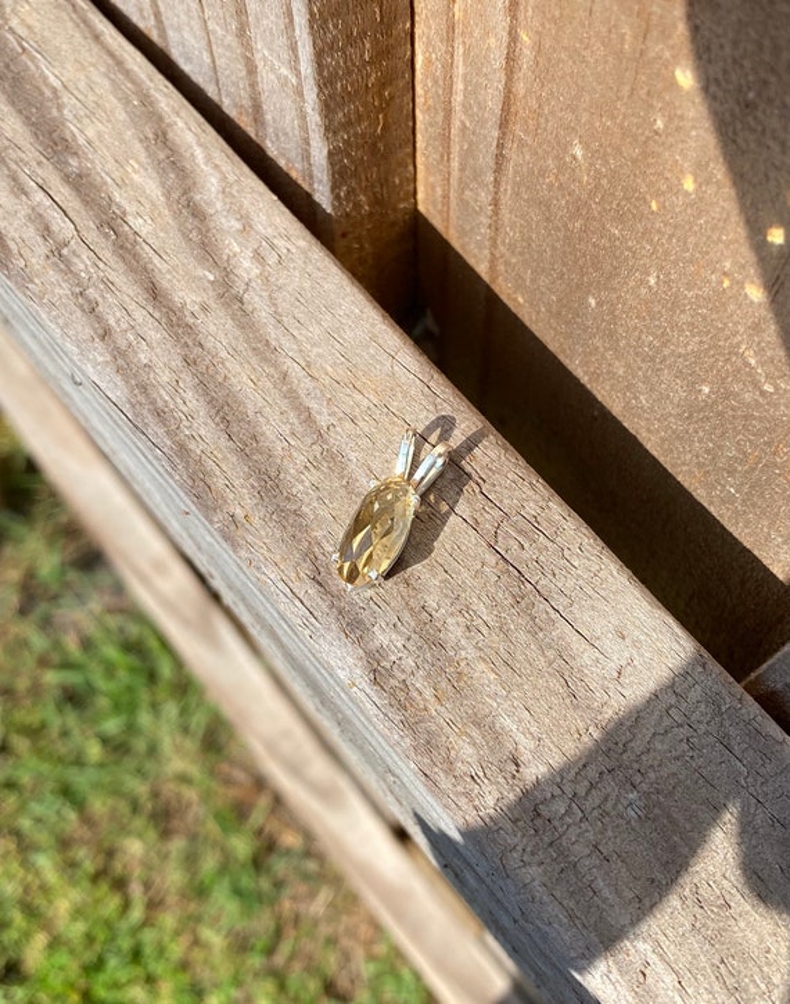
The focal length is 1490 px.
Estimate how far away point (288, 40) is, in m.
0.187
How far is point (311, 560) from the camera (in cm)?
18.5
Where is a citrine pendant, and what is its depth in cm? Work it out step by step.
Position in the image: (385, 517)
Opposite edges: (345, 585), (441, 443)
Size in the image = √((441 - 345)² + (585 - 443)²) = 171 px
Physical size ≈ 2.1 cm
Depth = focal length × physical size / size in the image = 1490 × 2.1 / 171 = 18.3 cm
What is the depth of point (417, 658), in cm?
18.0
